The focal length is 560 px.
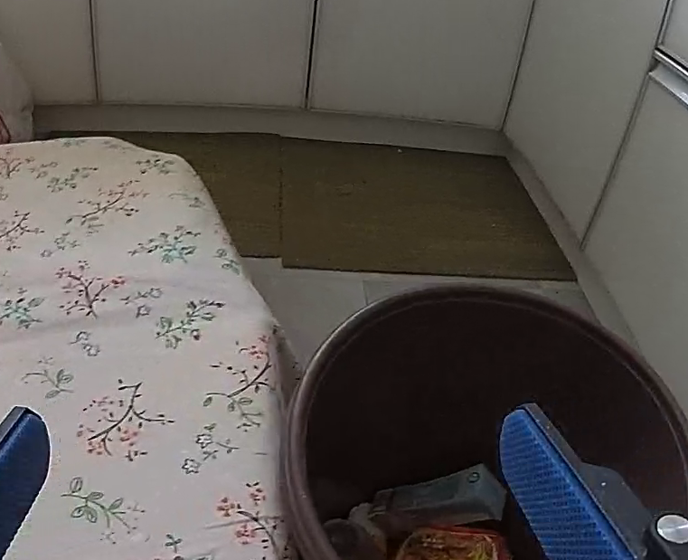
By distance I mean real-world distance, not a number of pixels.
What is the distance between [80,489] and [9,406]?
2.98 inches

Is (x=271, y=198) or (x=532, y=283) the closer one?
(x=532, y=283)

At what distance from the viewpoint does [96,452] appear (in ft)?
0.91

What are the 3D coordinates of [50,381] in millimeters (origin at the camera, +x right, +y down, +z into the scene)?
(-179, 64, 305)

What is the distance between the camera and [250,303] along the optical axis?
39.4 cm

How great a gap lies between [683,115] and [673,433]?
428mm

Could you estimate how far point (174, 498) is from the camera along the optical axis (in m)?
0.27

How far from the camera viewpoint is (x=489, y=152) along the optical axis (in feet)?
3.77

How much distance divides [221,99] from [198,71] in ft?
0.24

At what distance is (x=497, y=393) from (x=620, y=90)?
51.8cm

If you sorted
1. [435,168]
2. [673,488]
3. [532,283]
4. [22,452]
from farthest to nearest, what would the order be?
[435,168]
[532,283]
[673,488]
[22,452]

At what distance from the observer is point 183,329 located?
356 millimetres

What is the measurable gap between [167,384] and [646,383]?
0.32m

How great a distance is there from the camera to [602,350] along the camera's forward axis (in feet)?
1.19

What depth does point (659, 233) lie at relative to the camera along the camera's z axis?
2.026 feet

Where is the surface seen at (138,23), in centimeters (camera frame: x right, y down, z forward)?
(-35.7, -45.9, 87.1)

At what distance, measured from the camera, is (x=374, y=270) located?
0.84 meters

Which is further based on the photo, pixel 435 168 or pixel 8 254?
pixel 435 168

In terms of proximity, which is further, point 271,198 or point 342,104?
point 342,104

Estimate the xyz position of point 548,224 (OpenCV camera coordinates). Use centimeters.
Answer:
(38.6, -10.0, 99.8)

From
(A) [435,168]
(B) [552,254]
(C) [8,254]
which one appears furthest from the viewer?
(A) [435,168]

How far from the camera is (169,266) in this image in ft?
1.30

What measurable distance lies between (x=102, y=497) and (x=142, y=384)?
0.260 ft
